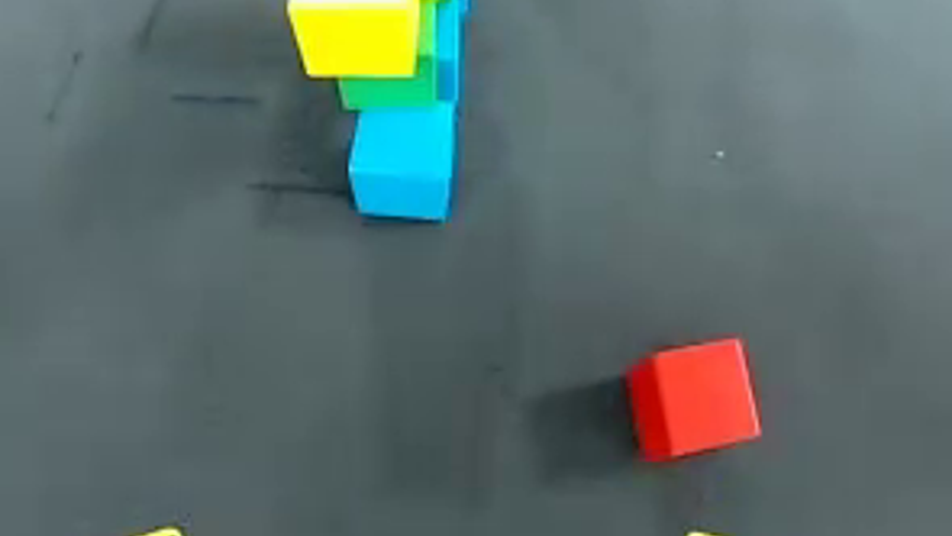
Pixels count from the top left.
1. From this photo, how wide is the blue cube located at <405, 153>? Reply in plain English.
The true width of the blue cube located at <405, 153> is 3.2 cm.
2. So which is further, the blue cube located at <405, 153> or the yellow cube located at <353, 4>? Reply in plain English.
Between the blue cube located at <405, 153> and the yellow cube located at <353, 4>, the more distant from the lens is the blue cube.
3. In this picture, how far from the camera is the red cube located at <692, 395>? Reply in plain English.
The distance from the camera to the red cube located at <692, 395> is 18.6 cm.
